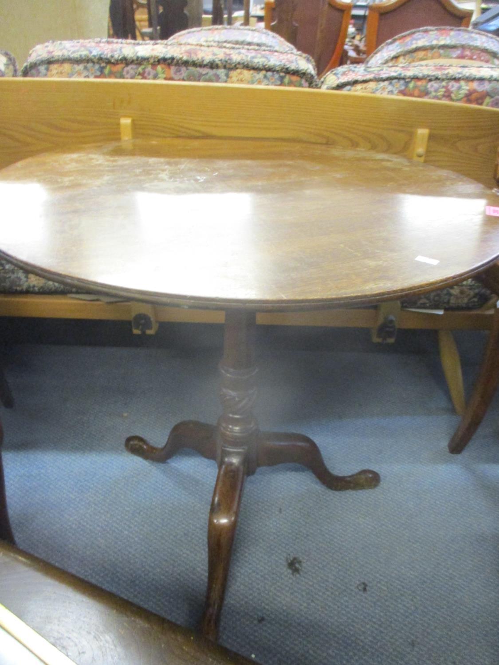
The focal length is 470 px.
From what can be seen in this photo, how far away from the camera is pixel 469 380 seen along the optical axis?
1577mm

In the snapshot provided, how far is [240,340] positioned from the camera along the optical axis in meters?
0.89

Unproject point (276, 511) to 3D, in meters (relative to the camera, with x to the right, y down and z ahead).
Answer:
(0.06, 0.43, 1.13)

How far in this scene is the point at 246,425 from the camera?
1.01 meters

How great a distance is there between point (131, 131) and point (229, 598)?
1163 mm

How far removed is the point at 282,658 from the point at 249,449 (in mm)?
399

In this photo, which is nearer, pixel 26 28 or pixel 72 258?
pixel 72 258

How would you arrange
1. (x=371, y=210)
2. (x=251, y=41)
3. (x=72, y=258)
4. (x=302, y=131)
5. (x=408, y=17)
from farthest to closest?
(x=408, y=17)
(x=251, y=41)
(x=302, y=131)
(x=371, y=210)
(x=72, y=258)

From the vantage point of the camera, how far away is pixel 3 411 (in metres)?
1.41

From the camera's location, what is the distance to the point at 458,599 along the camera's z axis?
95 cm

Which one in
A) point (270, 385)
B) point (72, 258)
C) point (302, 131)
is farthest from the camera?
point (270, 385)

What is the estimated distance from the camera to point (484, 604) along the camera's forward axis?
0.95 meters

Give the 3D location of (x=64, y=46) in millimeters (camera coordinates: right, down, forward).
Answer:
(-497, -768, 1268)

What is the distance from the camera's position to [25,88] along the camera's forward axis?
121 centimetres

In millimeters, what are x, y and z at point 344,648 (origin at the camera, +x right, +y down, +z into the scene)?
(175, 585, 872)

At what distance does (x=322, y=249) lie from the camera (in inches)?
25.5

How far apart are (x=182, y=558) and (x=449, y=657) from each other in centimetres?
54

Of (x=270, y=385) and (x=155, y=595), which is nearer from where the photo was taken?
(x=155, y=595)

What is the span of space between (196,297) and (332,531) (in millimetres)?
788

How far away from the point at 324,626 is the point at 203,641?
643 millimetres

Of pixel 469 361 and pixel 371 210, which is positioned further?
pixel 469 361

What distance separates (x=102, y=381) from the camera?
155 cm

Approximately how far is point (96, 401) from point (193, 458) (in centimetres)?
40
